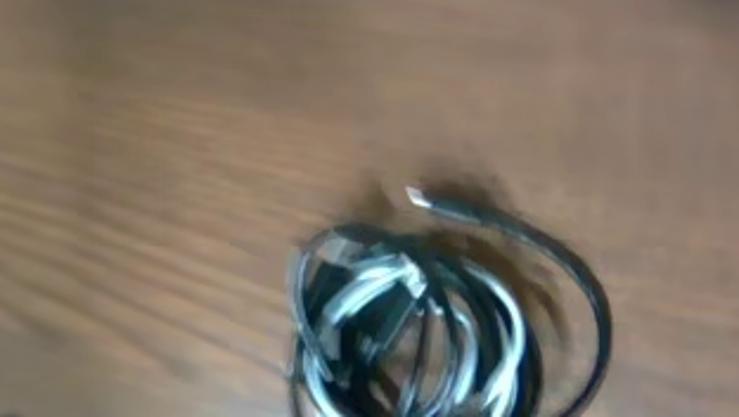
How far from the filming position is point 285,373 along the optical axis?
0.35 m

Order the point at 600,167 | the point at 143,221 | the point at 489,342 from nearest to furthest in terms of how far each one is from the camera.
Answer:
the point at 489,342 < the point at 600,167 < the point at 143,221

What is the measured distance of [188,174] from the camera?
374mm

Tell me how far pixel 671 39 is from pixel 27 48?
32.1cm

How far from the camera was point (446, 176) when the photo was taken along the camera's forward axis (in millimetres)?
342

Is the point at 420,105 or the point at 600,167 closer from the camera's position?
the point at 600,167

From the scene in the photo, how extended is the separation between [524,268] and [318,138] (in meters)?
0.11

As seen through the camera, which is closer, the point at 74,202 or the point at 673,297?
the point at 673,297

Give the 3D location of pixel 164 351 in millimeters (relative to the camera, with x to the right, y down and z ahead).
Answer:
(-101, 71, 368)

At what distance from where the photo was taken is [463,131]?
0.34m

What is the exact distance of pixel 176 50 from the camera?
38.3 centimetres

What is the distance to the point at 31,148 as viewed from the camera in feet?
1.32

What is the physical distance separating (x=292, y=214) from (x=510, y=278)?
0.10m

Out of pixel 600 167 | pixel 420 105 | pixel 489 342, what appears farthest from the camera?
pixel 420 105

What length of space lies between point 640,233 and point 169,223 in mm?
209

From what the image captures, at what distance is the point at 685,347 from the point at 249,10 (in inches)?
9.38

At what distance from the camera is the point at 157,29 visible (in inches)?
15.27

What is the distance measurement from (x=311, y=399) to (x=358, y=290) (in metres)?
0.05

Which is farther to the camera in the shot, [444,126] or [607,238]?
[444,126]

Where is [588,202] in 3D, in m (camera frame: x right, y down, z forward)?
(0.084, -0.002, 0.327)

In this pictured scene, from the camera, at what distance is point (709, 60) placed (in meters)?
0.32

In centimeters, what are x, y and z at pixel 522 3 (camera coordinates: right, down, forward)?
(6.2, -8.6, 34.2)

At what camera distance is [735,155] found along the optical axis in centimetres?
31.6
